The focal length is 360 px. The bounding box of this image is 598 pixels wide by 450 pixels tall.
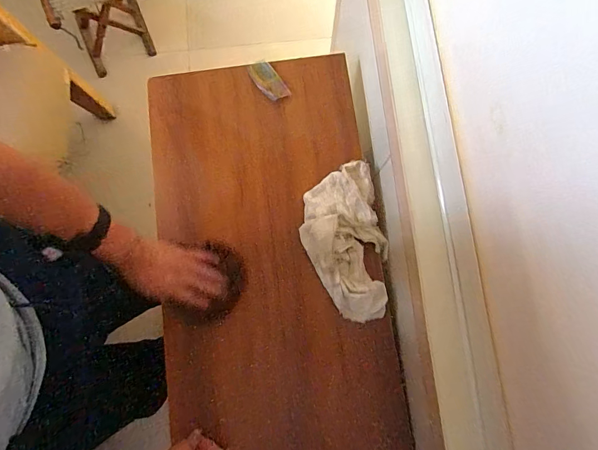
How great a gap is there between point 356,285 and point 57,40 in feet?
4.531

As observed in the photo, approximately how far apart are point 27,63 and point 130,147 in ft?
2.028

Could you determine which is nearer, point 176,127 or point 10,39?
point 176,127

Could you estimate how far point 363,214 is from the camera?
0.637 metres

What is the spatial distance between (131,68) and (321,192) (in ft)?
3.979

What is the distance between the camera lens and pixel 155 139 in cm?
67.9

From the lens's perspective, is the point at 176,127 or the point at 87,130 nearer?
the point at 176,127

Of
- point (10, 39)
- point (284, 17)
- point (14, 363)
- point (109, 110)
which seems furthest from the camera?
point (284, 17)

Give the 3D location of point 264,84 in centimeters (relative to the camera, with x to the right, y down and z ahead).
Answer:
(-6.7, -27.3, 69.4)

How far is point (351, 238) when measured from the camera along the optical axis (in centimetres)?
63.3

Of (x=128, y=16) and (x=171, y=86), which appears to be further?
(x=128, y=16)

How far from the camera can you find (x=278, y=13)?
1510mm

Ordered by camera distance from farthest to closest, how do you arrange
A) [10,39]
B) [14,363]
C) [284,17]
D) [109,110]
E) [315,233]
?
[284,17] → [109,110] → [10,39] → [315,233] → [14,363]

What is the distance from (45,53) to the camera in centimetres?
99.4

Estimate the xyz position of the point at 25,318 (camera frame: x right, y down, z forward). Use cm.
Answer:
(-32.8, 11.2, 44.2)

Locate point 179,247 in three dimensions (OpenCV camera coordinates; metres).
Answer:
(-0.206, 0.039, 0.629)

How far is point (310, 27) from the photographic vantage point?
1487 mm

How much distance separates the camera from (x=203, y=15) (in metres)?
1.509

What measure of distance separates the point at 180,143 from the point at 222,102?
0.372 feet

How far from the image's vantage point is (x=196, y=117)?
0.695m

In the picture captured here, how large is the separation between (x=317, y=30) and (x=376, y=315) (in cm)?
128.8

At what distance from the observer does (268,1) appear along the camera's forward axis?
4.982 feet

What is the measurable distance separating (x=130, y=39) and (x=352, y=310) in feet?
4.602
